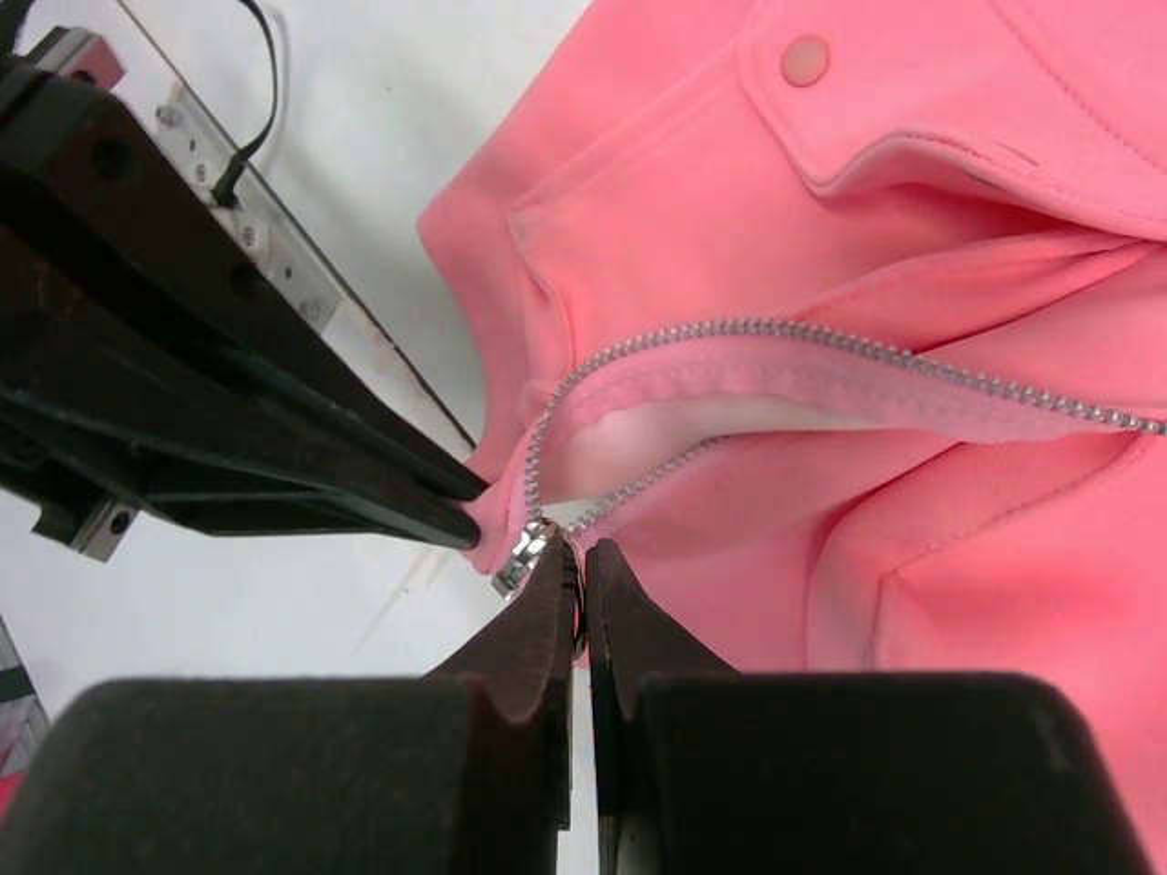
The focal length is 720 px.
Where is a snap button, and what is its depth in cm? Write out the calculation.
Pixel: (808, 55)
Edges: (805, 35), (805, 86)
Size in pixels = 86 − 35 = 51 px
Actual size ≈ 1.6 cm
Depth = focal length × actual size ÷ size in pixels = 720 × 1.6 ÷ 51 = 22.6 cm
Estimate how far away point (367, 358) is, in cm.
35.5
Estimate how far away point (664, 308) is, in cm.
25.0
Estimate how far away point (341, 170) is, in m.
0.360
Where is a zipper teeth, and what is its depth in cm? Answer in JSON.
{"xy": [941, 372], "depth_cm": 17.0}
